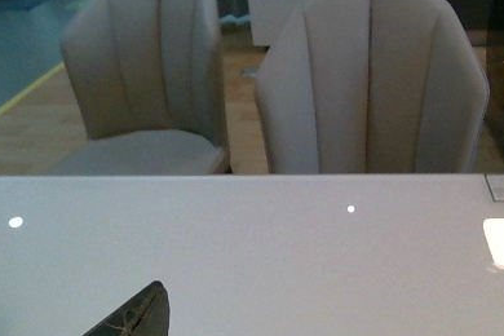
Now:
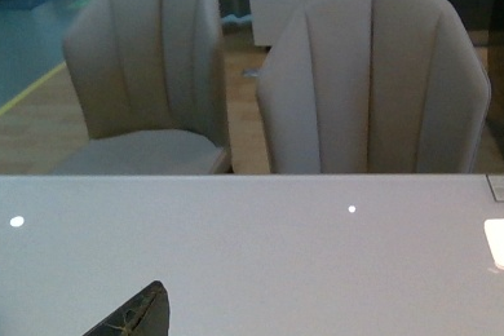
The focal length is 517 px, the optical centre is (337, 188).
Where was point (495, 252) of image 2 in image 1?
[494, 252]
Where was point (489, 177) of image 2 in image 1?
[487, 177]
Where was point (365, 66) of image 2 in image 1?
[363, 66]
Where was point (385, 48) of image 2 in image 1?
[384, 48]
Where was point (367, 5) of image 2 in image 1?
[365, 5]
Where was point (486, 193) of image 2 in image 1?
[484, 192]
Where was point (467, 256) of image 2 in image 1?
[465, 256]
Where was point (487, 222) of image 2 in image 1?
[486, 222]
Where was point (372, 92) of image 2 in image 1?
[371, 92]
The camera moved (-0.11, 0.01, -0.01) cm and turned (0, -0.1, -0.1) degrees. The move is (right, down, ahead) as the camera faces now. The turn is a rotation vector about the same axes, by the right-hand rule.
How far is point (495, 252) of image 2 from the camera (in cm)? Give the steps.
Same point in image 1: (494, 252)
Lens distortion: small
Without the rotation = (494, 252) rotated by (0, 0.1, 0.1) degrees = (495, 252)
Disparity in x = 495 - 495 = 0 px, too small to triangulate
Depth ≈ 66.5 cm
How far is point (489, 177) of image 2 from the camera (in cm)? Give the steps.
Same point in image 1: (487, 177)
Lens distortion: small
Without the rotation = (487, 177) rotated by (0, 0.1, 0.1) degrees = (488, 177)
Disparity in x = 488 - 489 = -1 px, too small to triangulate
Depth ≈ 81.8 cm
